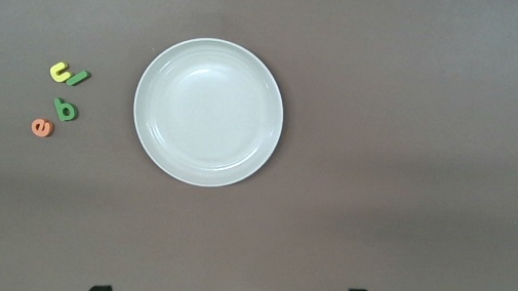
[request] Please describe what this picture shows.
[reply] A round, pale plate sits on a plain brownish-grey surface, with a few small colourful letter shapes to its left.
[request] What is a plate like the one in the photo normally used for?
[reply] It is normally used for serving or holding food.
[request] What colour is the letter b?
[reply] The letter b is green.
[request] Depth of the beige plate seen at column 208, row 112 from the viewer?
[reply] 55.0 cm
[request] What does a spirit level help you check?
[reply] It helps you check whether a surface is level or upright.
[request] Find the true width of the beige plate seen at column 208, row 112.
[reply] 20.3 cm
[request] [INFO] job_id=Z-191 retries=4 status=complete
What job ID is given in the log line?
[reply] The job ID is Z-191.
